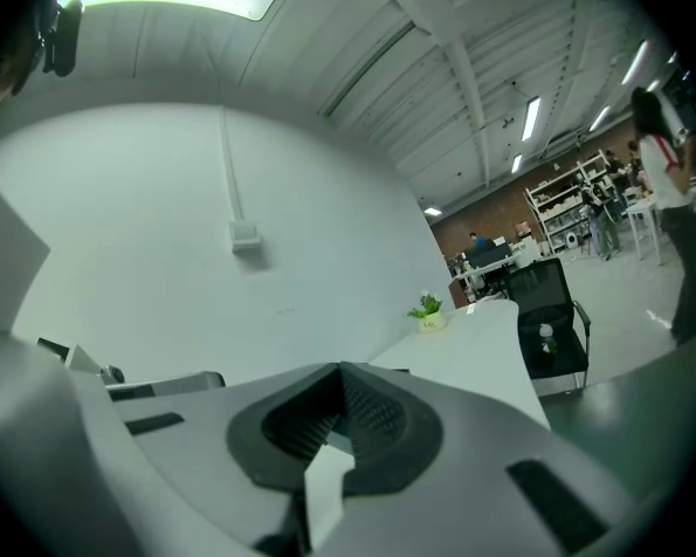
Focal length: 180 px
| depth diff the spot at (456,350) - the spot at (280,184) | -18.4 cm |
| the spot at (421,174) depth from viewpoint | 278.8 cm |
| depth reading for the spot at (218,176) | 49.8 cm |
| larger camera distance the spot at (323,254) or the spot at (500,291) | The spot at (500,291) |
